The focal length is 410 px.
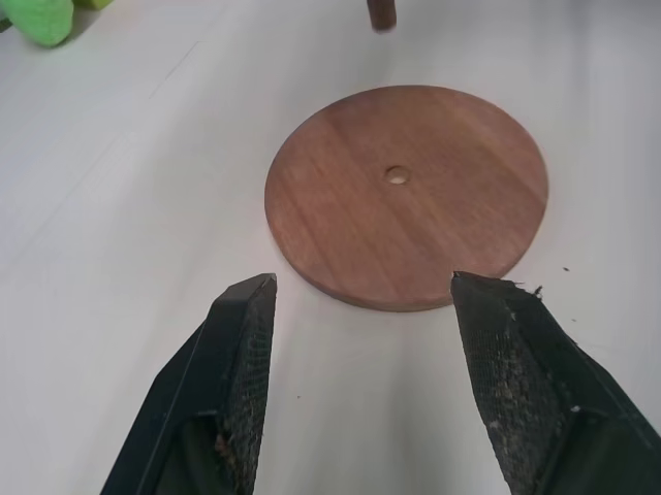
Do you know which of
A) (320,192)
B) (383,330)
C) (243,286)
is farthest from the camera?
(320,192)

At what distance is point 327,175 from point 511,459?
0.537ft

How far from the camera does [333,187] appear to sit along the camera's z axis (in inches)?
8.20

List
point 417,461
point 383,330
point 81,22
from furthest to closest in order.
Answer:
point 81,22, point 383,330, point 417,461

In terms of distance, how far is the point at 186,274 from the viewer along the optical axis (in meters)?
0.208

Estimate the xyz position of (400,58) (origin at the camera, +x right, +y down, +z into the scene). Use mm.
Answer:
(46, -127, 268)

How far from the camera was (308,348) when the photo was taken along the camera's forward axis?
0.176 m

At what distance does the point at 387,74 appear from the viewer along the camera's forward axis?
0.262 m

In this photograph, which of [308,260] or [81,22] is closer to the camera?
[308,260]

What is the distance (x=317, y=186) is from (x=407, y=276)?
70 millimetres

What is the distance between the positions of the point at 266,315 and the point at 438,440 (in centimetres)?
8.8

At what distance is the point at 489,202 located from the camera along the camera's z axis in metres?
0.187

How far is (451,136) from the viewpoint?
213 mm

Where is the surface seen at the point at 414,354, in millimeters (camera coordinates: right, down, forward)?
(34, 43, 165)

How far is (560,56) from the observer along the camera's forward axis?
243mm

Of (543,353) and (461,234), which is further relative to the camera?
(461,234)

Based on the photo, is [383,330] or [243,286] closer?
[243,286]

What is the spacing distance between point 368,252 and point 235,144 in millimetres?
123

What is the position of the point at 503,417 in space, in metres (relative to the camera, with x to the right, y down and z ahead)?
(0.032, 0.031, 0.075)

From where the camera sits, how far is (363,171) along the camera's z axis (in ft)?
0.690

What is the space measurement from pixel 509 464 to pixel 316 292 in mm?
125

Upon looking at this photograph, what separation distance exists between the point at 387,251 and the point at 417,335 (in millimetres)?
39

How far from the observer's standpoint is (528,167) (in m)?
0.194
